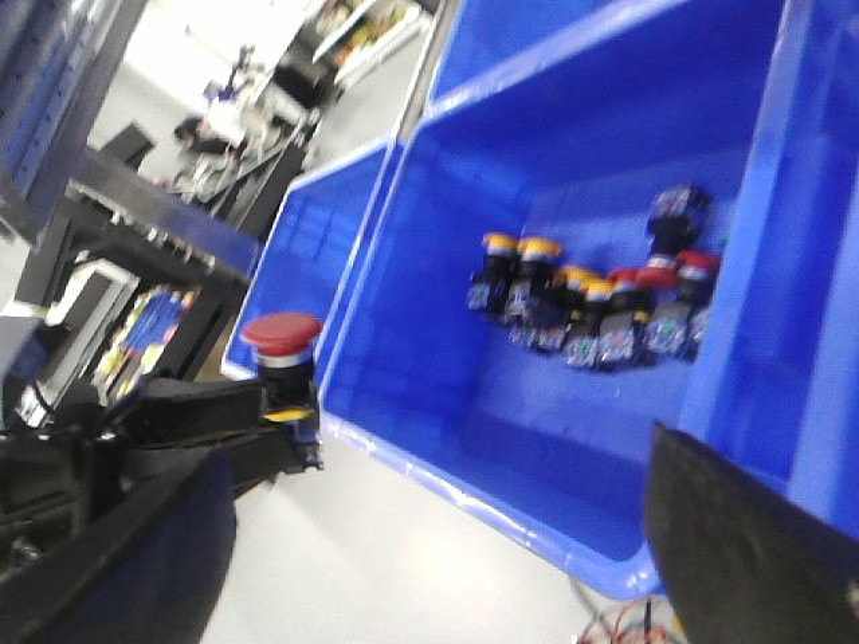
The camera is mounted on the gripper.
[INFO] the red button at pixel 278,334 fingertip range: 21 centimeters.
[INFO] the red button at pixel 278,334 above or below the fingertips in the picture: Above.
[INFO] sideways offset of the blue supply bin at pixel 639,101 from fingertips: Right by 15 centimeters.
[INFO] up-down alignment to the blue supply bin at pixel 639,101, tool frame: Up by 4 centimeters.
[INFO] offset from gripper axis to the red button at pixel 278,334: Left by 8 centimeters and down by 5 centimeters.
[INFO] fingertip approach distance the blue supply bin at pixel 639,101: 41 centimeters.
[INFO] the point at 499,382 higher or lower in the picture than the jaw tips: Higher.
